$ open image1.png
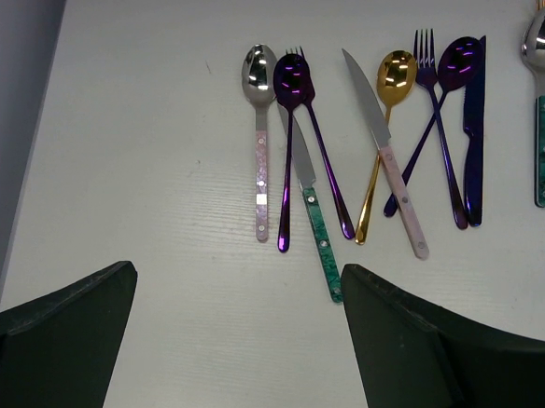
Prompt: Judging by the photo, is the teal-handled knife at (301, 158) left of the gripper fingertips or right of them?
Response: right

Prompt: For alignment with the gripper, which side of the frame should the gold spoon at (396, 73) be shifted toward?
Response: left

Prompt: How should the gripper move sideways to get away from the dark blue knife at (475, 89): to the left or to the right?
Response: left

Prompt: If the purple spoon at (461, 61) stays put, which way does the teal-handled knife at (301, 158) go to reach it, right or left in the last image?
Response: right

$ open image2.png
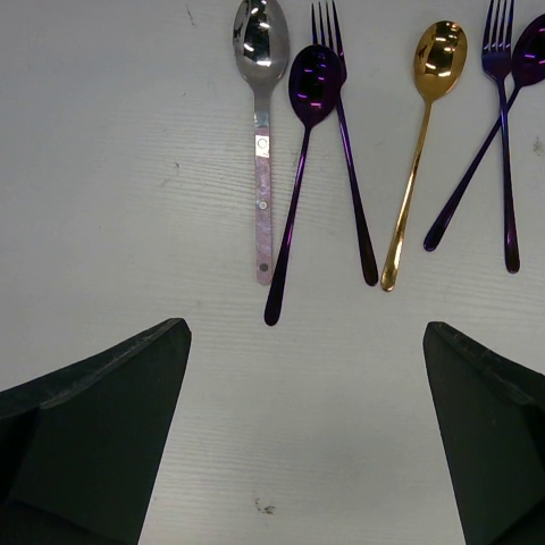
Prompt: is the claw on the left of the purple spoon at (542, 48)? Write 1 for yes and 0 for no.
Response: 1

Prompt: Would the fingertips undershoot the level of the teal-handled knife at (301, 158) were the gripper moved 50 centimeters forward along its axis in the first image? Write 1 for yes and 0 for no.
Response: 0

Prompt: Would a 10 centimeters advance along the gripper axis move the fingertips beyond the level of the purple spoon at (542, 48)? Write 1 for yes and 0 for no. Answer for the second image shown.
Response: 0

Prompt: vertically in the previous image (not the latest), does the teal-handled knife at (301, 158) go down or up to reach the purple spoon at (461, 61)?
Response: up

